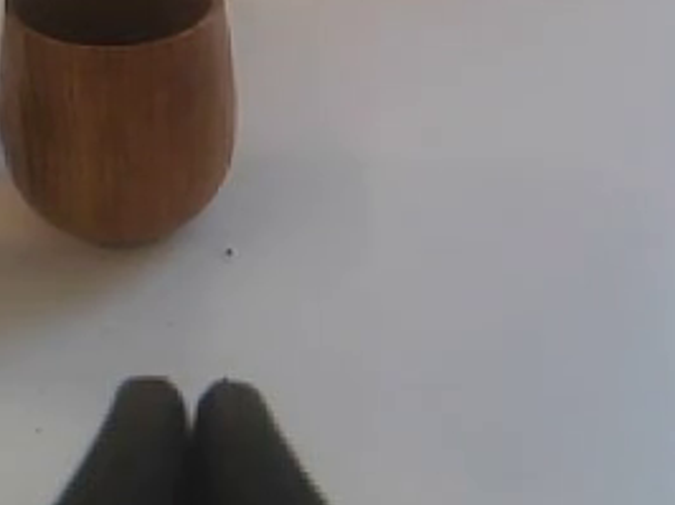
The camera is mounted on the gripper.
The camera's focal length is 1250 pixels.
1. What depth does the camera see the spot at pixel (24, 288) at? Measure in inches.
14.7 inches
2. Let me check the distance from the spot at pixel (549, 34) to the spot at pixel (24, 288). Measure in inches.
9.9 inches
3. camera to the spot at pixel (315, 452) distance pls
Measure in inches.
13.0 inches
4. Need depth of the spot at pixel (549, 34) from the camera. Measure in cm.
51.8 centimetres
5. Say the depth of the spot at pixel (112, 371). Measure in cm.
34.9 centimetres
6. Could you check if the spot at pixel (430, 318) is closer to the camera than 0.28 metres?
no
